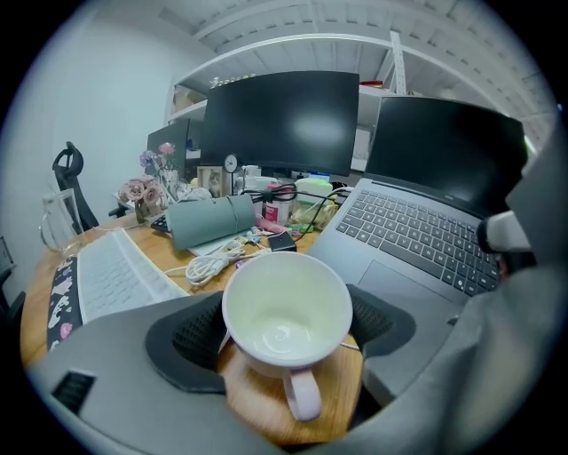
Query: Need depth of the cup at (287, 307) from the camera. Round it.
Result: about 0.11m
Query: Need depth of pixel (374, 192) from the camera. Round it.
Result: about 0.23m
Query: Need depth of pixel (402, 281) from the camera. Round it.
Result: about 0.13m
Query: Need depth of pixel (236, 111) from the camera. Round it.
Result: about 0.40m
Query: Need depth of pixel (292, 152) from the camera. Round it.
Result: about 0.40m
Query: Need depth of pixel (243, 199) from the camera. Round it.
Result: about 0.31m
